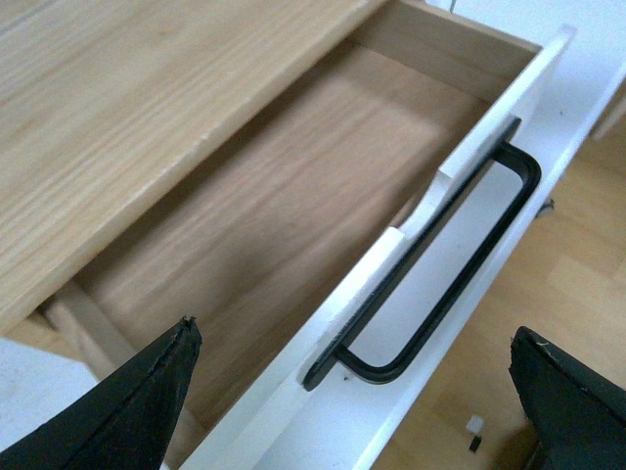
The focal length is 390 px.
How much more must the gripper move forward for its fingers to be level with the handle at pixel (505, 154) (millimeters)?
~165 millimeters
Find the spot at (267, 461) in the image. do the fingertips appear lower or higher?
higher
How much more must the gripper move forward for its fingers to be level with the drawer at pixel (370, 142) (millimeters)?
~240 millimeters
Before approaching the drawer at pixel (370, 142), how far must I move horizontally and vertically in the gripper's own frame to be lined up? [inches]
right by 1.5 inches, down by 0.8 inches
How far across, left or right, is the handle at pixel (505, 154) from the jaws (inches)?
right by 4.5 inches
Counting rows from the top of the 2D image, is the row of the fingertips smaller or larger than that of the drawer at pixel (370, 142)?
larger
